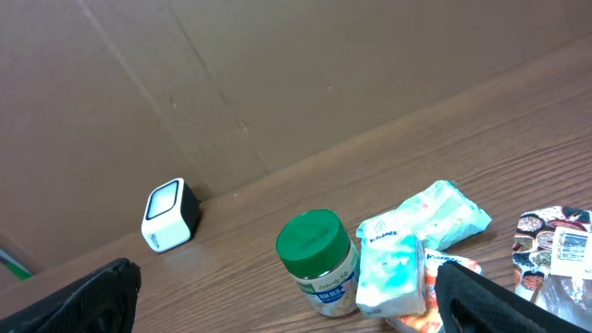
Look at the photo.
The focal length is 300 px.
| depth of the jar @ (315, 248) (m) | 0.255 |
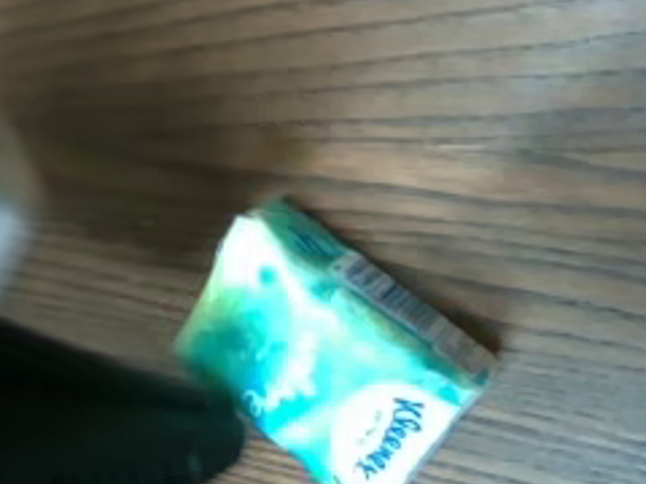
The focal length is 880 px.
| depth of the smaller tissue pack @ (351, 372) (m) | 0.218 |
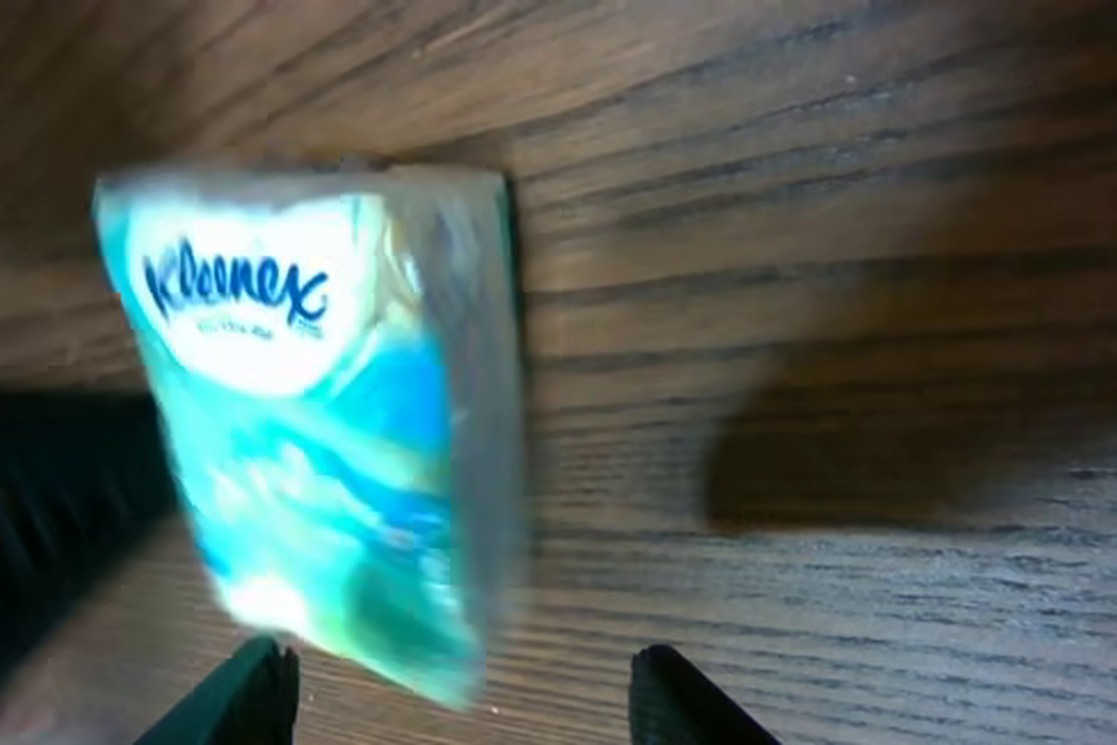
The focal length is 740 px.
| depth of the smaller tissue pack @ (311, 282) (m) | 0.087 |
